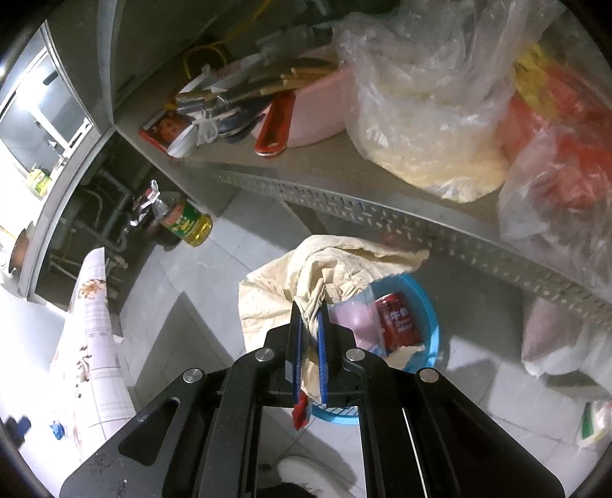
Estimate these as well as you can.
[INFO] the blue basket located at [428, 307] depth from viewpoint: 28.5 cm
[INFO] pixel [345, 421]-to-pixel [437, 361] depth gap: 14.7 cm
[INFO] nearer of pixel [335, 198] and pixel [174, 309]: pixel [335, 198]
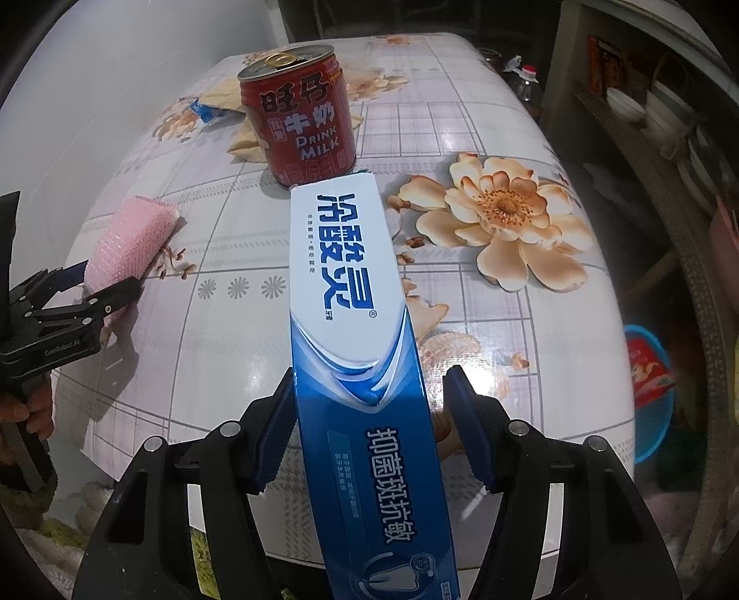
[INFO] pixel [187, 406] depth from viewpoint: 12.7 cm
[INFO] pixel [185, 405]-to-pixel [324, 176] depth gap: 4.5 cm
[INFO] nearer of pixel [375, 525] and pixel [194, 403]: pixel [375, 525]
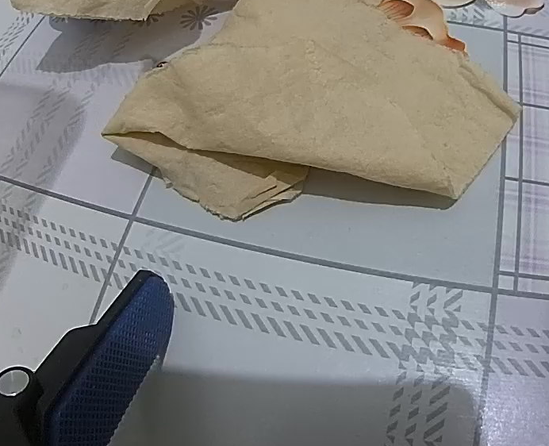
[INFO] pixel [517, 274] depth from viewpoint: 11.1 cm
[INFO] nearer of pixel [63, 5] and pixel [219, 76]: pixel [219, 76]
